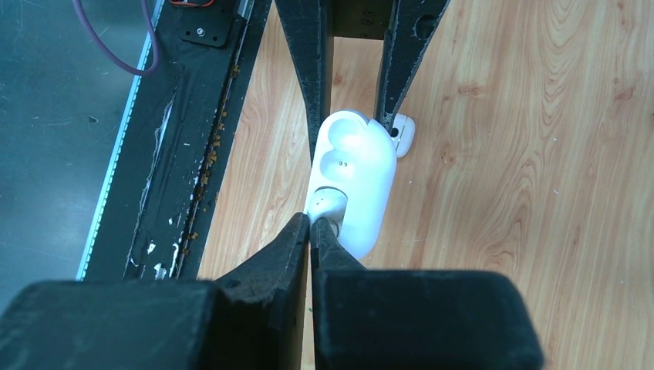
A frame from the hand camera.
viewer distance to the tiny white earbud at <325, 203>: 14.3 cm
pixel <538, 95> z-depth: 41.1 cm
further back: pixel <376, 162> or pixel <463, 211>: pixel <463, 211>
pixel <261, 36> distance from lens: 45.3 cm
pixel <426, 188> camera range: 41.4 cm
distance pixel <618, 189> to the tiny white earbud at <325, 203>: 43.2 cm
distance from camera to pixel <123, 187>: 44.7 cm
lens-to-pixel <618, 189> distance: 39.3 cm
